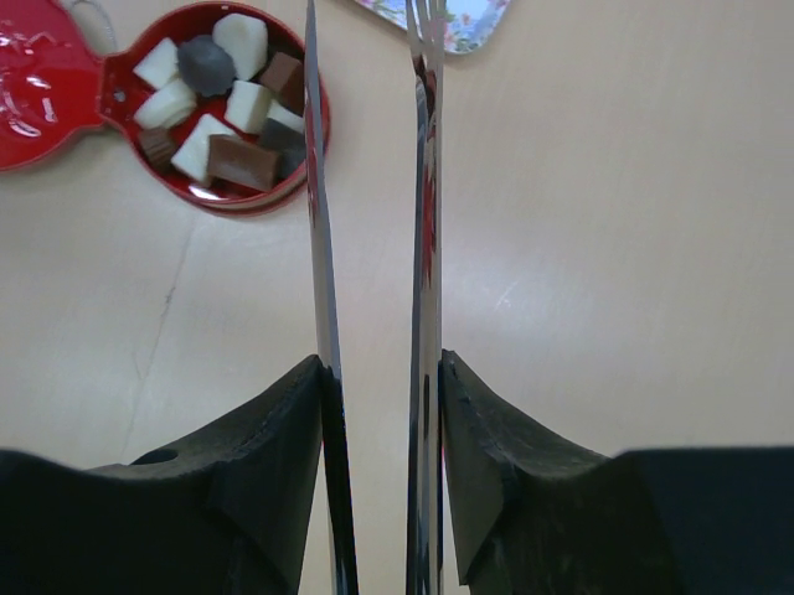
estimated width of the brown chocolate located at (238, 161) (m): 0.021
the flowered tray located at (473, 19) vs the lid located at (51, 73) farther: flowered tray
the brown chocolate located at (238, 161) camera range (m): 0.254
